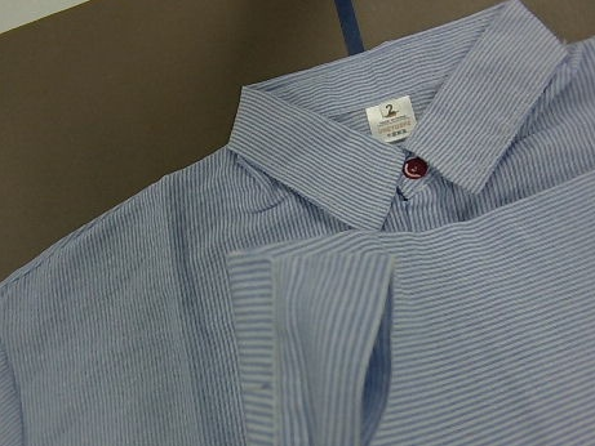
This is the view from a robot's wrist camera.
Operator: How far away from the viewer does the red button at x=416, y=169 sit, in centimetres?
Robot: 33 cm.
Operator: Looking at this photo, what's the depth of point x=288, y=240, in centimetres?
Robot: 34 cm.
Operator: From this vantage point, how far off is the gripped cuff at x=319, y=313, in centimetres?
Robot: 18 cm.
Operator: Depth comparison between point x=1, y=141 and the neck label at x=391, y=117: which is farther?
Robot: Point x=1, y=141.
